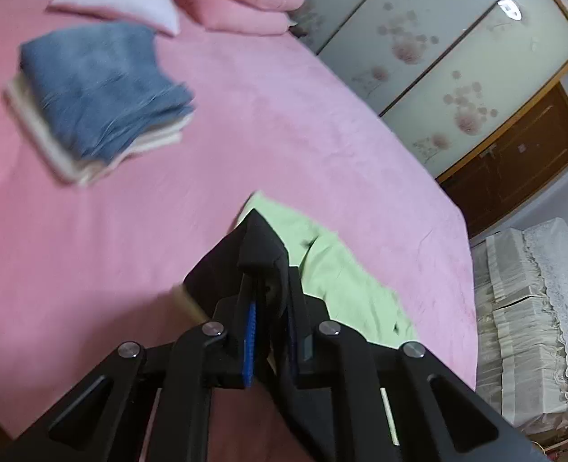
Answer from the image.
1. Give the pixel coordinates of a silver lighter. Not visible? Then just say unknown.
unknown
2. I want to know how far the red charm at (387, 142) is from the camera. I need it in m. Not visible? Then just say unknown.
unknown
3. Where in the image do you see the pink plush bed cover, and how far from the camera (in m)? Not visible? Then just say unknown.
(77, 230), 0.324 m
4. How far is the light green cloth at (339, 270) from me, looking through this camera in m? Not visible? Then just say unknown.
0.620 m
